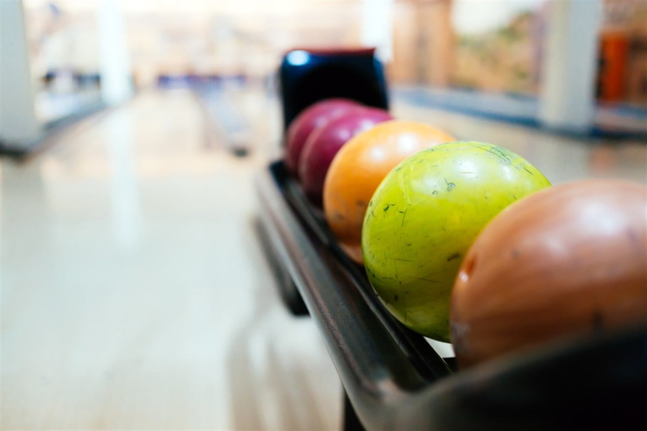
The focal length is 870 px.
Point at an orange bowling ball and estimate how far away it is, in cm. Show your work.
Pixel: (369, 174)
Edges: (330, 227), (408, 120)
Size in the image = √((408 − 330)² + (227 − 120)²) = 132 px
Physical size ≈ 20.1 cm
Depth = focal length × physical size / size in the image = 870 × 20.1 / 132 = 132.5 cm
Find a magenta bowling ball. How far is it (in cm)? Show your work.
Pixel: (331, 145)
Edges: (301, 183), (366, 108)
Size in the image = √((366 − 301)² + (183 − 108)²) = 99 px
Physical size ≈ 18.1 cm
Depth = focal length × physical size / size in the image = 870 × 18.1 / 99 = 159.1 cm
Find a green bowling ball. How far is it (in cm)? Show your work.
Pixel: (437, 224)
Edges: (383, 302), (489, 145)
Size in the image = √((489 − 383)² + (302 − 145)²) = 189 px
Physical size ≈ 23.2 cm
Depth = focal length × physical size / size in the image = 870 × 23.2 / 189 = 106.8 cm
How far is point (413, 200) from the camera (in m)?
1.07
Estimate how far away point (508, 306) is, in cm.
87.6
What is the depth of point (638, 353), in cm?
73.7
